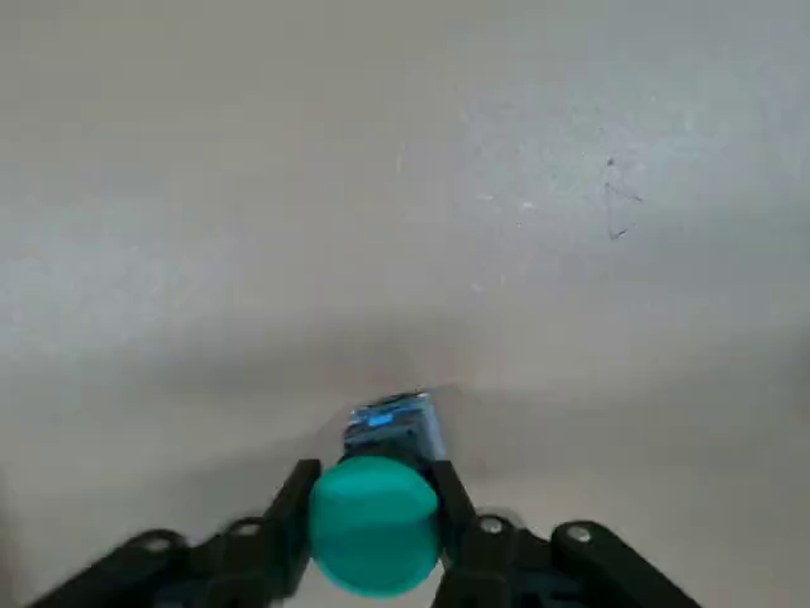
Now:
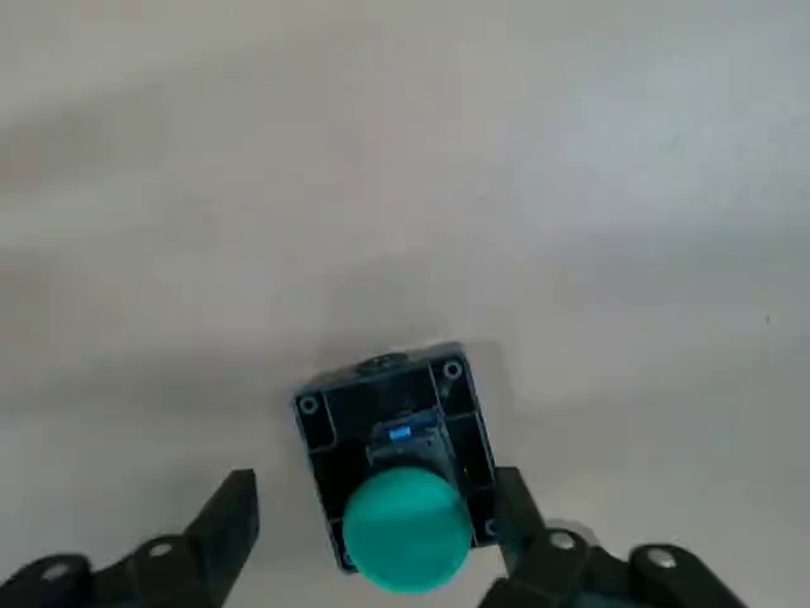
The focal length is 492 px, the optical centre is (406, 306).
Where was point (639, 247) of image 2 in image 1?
[102, 373]
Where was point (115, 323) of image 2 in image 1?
out of view
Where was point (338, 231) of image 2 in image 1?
out of view
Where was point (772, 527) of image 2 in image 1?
out of view
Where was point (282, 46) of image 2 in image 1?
out of view
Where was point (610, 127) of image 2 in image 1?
[69, 255]
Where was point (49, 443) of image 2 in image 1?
out of view
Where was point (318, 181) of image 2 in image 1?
out of view
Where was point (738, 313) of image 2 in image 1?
[196, 441]
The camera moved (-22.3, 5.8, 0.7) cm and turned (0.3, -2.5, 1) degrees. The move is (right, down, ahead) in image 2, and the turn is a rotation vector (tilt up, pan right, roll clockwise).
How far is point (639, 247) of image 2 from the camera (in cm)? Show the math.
In image 1: (102, 373)
Lens distortion: small
With the camera's turn undone = (102, 373) rotated by (-0.3, 2.5, -1) degrees = (132, 379)
Disparity in x = 132 - 639 = -507 px
Pixels from centre = 132 - 406 = -274 px
Depth = (focal length * move right - pixels from centre * move ahead) / disparity = (492 * (-22.3) - (-274) * 0.7) / (-507) = (-10971.6 - (-191.8)) / (-507) = -10779.8 / (-507) = 21.3 cm
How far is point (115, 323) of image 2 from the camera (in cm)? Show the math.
In image 1: out of view, so can't triangulate
Depth: about 23.4 cm
